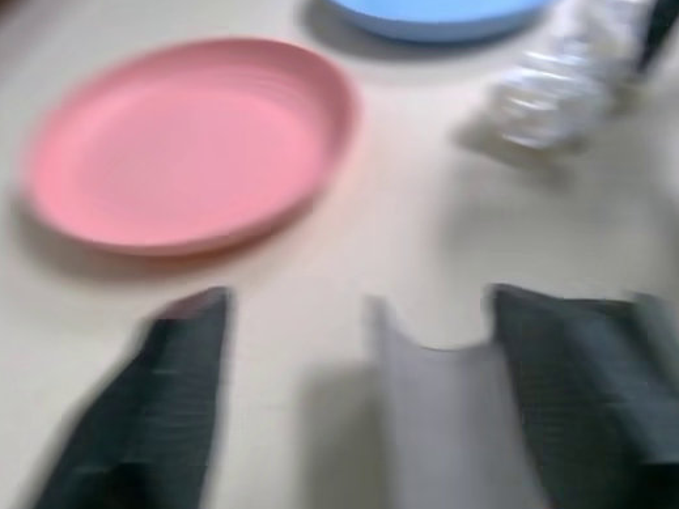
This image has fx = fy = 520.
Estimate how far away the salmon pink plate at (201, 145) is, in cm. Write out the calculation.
Actual span: about 19.1 cm
Opposite edges: (26, 185), (358, 111)
Span in pixels = sqrt((358 - 26)^2 + (185 - 111)^2) = 340 px
Depth = focal length * actual span / span in pixels = 520 * 19.1 / 340 = 29.2 cm
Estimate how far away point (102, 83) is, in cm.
35.6
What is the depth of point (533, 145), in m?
0.27
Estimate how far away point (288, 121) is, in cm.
31.7
